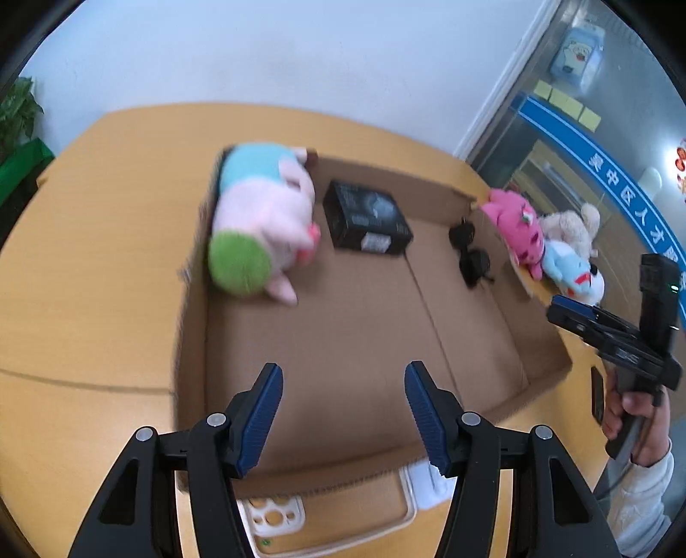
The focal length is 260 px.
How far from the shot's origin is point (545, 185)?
691 mm

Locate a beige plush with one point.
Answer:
[570,225]

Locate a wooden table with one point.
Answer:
(94, 258)

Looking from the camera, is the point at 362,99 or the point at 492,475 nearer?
the point at 492,475

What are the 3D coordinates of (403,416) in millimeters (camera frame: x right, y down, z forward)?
(59, 116, 237)

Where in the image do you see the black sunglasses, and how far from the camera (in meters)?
[470,253], 0.399 meters

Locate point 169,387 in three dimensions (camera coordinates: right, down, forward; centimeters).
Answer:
(-14.8, 7.6, 18.2)

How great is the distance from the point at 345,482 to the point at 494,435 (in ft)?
0.31

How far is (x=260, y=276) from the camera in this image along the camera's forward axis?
0.710 ft

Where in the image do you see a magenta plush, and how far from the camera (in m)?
[517,228], 0.479 m

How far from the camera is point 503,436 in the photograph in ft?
0.22

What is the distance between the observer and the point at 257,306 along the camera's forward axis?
0.25 meters

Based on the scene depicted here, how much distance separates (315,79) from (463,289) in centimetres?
72.5

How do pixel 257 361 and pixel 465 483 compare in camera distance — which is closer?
pixel 465 483

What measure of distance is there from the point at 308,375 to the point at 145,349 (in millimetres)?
157

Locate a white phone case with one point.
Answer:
[275,522]

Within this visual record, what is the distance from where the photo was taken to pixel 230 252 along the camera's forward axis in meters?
0.20

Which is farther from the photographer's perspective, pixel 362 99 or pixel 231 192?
pixel 362 99

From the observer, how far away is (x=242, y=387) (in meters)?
0.20

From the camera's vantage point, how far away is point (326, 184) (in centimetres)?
35.5

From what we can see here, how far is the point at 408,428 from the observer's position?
232 mm

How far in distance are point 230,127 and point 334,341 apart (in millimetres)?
543

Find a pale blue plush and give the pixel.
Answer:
[575, 275]
